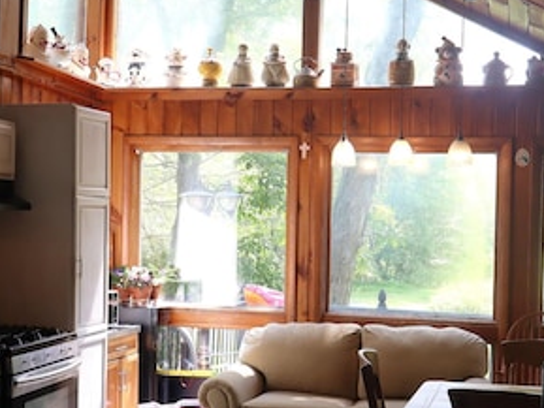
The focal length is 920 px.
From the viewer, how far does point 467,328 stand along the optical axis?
6058mm

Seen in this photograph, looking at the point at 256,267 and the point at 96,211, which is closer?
the point at 96,211

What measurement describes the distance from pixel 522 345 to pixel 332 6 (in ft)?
9.05

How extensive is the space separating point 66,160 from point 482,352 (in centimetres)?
275

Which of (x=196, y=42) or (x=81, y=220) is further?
(x=196, y=42)

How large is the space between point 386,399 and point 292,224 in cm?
142

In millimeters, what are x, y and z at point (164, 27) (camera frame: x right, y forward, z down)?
(-780, 6681, -1282)

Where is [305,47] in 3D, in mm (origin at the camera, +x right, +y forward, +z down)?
(233, 6383, -1078)

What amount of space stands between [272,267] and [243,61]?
4.76ft

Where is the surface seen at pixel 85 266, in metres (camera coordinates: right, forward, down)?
(-1.08, 5.29, 0.36)

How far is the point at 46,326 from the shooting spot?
204 inches

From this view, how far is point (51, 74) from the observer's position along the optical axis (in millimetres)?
5853

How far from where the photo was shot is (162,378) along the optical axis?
6.42 metres

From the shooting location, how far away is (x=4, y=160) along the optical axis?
5067 millimetres

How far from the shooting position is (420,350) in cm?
563

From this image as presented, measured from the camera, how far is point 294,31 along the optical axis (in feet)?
21.3

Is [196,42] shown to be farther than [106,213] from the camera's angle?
Yes

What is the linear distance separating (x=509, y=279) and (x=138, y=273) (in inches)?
98.3

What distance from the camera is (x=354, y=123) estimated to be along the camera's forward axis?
20.7 ft

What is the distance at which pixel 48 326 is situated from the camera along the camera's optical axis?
17.0 ft

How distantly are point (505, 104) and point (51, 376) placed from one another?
3.39 metres
